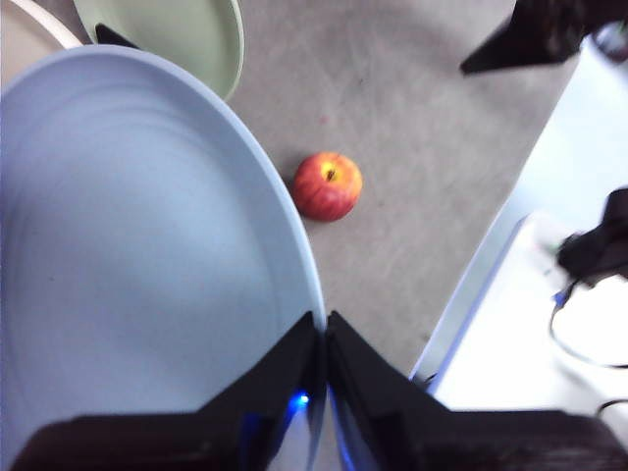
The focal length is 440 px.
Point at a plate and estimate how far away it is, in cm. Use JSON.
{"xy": [158, 262], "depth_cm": 16.7}
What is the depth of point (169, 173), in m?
0.16
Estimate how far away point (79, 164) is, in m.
0.17
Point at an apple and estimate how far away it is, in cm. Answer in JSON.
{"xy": [328, 179], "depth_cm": 46.4}
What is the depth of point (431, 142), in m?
0.59
